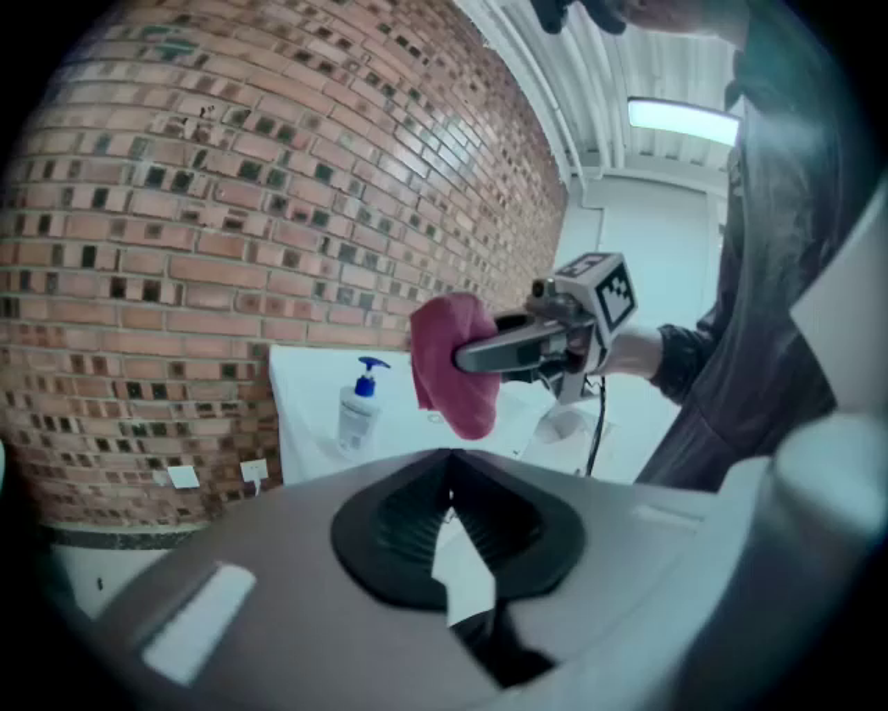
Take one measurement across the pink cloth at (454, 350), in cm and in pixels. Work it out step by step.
Actual size ≈ 13.7 cm
Edge pixels: (451, 295), (460, 436)
Size in the image = √((460 - 451)² + (436 - 295)²) = 141 px
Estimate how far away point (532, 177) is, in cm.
108.2
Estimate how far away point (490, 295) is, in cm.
115.4
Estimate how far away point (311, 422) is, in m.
0.341
